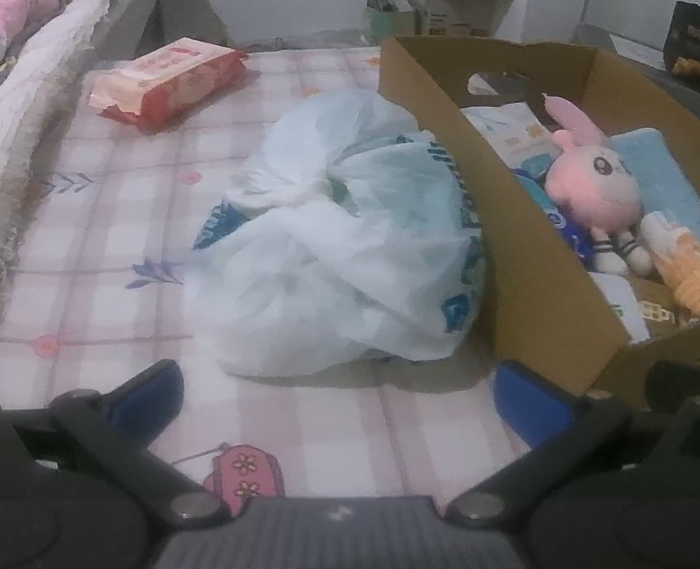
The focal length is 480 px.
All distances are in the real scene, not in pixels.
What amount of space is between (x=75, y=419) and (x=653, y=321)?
14.13 inches

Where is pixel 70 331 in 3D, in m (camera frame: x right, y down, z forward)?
(-0.208, 0.038, 0.318)

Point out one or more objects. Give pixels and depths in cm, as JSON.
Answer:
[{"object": "red wipes pack", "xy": [169, 81], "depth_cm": 50.0}, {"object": "checked mattress", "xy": [88, 264], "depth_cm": 36.4}, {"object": "white plastic bag", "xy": [334, 238], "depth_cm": 26.4}]

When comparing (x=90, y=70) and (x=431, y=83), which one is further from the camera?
(x=90, y=70)

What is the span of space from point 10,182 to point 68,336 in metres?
0.18

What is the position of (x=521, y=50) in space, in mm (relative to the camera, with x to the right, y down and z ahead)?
(193, -257, 471)

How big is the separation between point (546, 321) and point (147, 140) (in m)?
0.46

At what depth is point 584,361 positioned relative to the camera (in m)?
0.22

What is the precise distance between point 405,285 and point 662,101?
0.38 meters

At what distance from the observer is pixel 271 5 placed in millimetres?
1788

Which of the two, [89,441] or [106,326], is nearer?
[89,441]

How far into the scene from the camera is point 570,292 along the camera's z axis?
22.7 cm

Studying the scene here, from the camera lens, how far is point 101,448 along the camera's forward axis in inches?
2.89

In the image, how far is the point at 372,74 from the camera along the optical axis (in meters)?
0.63

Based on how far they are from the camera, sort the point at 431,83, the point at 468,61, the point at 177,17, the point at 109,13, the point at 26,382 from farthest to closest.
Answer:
the point at 177,17, the point at 109,13, the point at 468,61, the point at 431,83, the point at 26,382

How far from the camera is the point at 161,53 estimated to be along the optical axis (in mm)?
547

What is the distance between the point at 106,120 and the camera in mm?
523

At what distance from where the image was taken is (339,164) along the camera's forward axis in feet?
0.97
